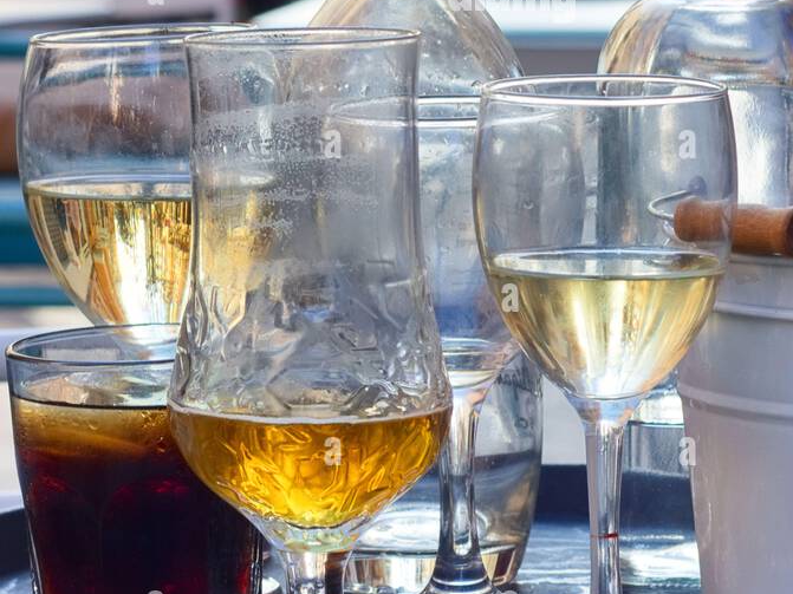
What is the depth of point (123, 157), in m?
1.334
